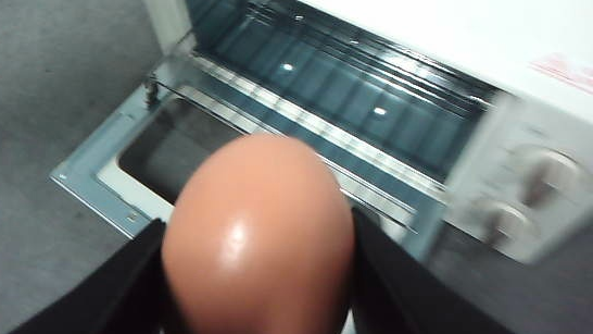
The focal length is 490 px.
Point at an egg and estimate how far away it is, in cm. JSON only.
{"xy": [259, 246], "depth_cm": 8.9}
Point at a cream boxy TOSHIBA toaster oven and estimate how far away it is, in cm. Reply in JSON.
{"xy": [383, 9], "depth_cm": 29.2}
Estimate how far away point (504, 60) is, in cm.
26.6
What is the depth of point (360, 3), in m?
0.296
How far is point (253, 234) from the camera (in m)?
0.090
